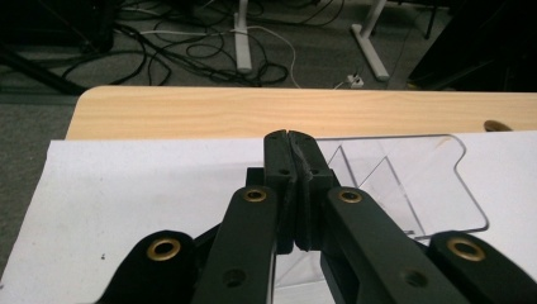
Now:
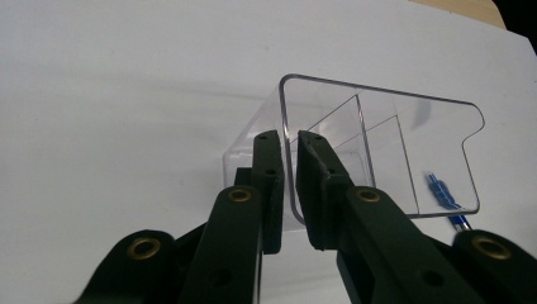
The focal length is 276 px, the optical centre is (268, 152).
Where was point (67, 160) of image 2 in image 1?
out of view
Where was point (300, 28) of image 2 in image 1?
[433, 193]
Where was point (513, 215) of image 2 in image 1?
out of view
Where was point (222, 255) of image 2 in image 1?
on the gripper
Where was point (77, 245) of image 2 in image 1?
out of view
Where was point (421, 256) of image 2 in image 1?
on the gripper
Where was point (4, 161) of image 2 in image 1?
out of view
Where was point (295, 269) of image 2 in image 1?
out of view
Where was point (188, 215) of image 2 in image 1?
out of view
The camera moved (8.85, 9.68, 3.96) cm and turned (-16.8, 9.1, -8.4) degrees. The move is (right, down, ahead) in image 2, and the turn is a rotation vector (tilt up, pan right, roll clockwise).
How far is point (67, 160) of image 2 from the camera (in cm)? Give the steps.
Match in image 1: out of view, so can't triangulate
Depth by eye: about 16.4 cm
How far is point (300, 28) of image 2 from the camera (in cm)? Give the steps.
Match in image 1: (433, 193)
Lens distortion: small
With the camera's turn undone = (433, 193) rotated by (16.8, -9.1, 8.4) degrees = (376, 130)
Disparity in y = 130 - 28 = 102 px
Pixels from centre = 130 - 152 = -22 px
Depth = (focal length * move down - pixels from centre * move ahead) / disparity = (276 * 9.68 - (-22) * 3.96) / 102 = (2671.68 - (-87.12)) / 102 = 2758.8 / 102 = 27.0 cm
